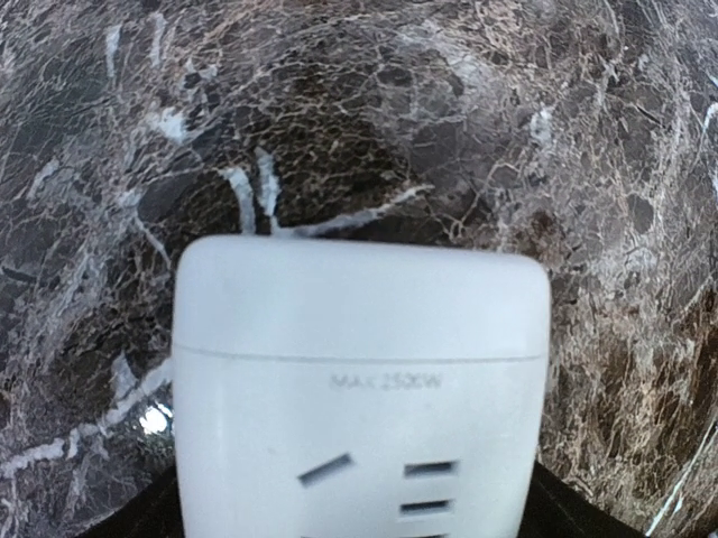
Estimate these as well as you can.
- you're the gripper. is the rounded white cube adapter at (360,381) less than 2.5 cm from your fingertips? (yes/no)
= no
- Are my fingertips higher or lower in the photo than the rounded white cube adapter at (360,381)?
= lower
